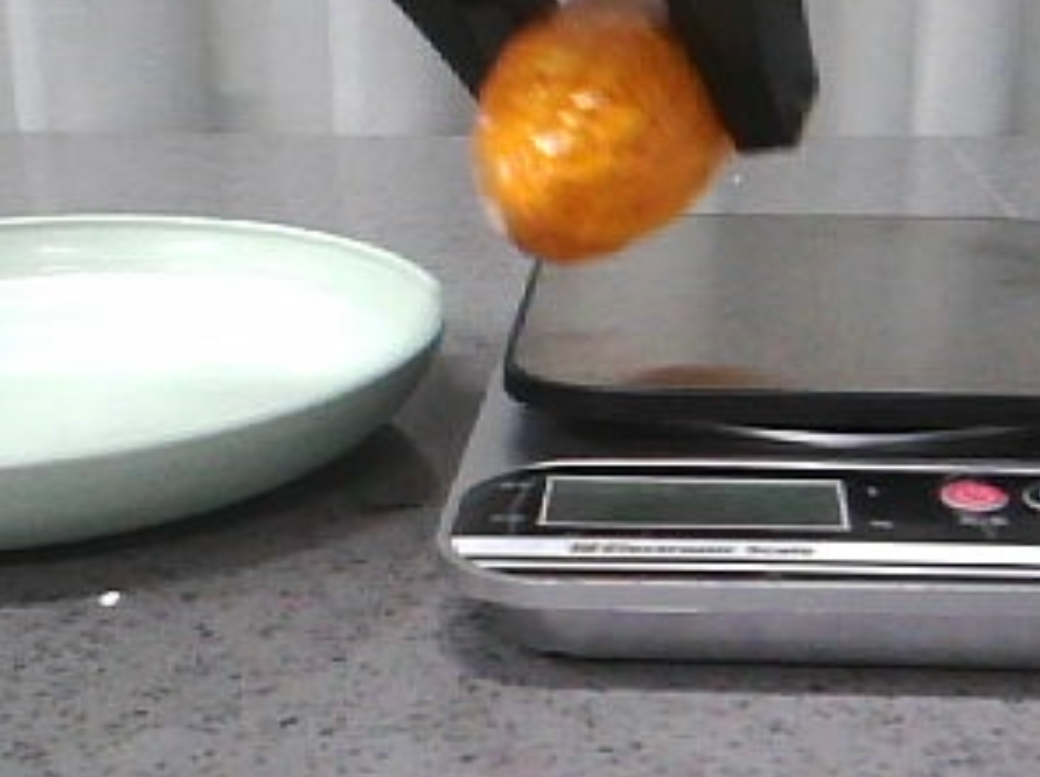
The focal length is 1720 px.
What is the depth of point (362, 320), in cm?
45.0
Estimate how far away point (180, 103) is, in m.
0.788
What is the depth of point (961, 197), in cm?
76.7
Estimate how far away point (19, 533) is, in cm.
31.3
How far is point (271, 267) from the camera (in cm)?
47.1
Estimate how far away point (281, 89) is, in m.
0.825
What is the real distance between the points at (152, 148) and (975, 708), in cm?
60.5
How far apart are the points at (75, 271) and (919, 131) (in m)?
0.420
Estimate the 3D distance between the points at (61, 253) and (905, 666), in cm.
29.8
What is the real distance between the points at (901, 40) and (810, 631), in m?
0.578
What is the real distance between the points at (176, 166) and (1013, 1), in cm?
38.2
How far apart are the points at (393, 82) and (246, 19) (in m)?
0.116
